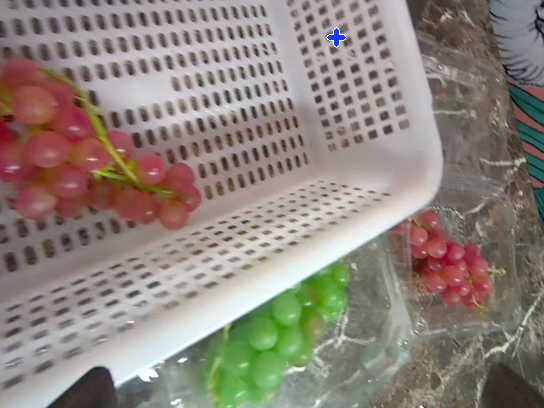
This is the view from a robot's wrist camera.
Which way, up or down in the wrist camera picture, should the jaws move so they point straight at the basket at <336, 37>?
up
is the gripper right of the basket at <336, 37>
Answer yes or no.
no
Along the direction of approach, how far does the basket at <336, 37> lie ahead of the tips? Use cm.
26.1
